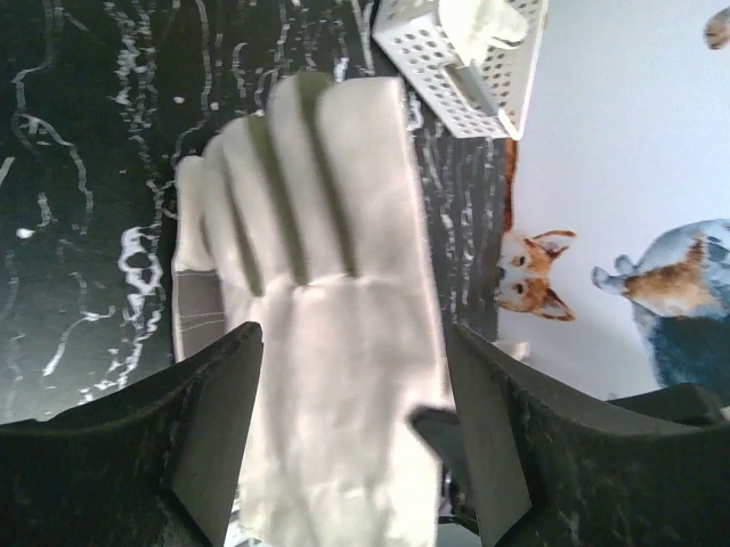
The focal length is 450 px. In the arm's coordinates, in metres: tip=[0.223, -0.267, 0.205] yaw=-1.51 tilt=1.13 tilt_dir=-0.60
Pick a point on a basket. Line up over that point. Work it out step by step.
Basket: pixel (480, 99)
Spot straight below the gripper: (106, 294)
Offset right in the picture ≈ 0.342 m
Offset up in the picture ≈ 0.182 m
Picture right, in the arm's axes = (cos(yaw), sin(yaw)) = (cos(-1.51), sin(-1.51)) = (0.061, -0.998)
Picture up, in the arm's axes = (-sin(yaw), cos(yaw)) = (0.998, 0.061)
Move = offset right × picture right + offset up × picture up = 0.342 × (0.061, -0.998) + 0.182 × (0.998, 0.061) = (0.202, -0.330) m
Target = tip + move = (0.223, -0.267) + (0.202, -0.330) = (0.425, -0.597) m
Distance to move = √(0.202² + (-0.330)²) = 0.387 m
Lined up before the move (within 0.02 m)? 0.387 ≥ 0.02, so no
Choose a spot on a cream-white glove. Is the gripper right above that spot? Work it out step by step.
Cream-white glove: pixel (315, 217)
Spot straight below the gripper: (106, 294)
Offset right in the picture ≈ 0.029 m
Offset up in the picture ≈ 0.041 m
Picture right, in the arm's axes = (cos(yaw), sin(yaw)) = (cos(-1.51), sin(-1.51)) = (0.061, -0.998)
Picture up, in the arm's axes = (-sin(yaw), cos(yaw)) = (0.998, 0.061)
Move = offset right × picture right + offset up × picture up = 0.029 × (0.061, -0.998) + 0.041 × (0.998, 0.061) = (0.043, -0.026) m
Target = tip + move = (0.223, -0.267) + (0.043, -0.026) = (0.266, -0.293) m
Distance to move = √(0.043² + (-0.026)²) = 0.050 m
Lined up (within 0.02 m)? 0.050 ≥ 0.02, so no
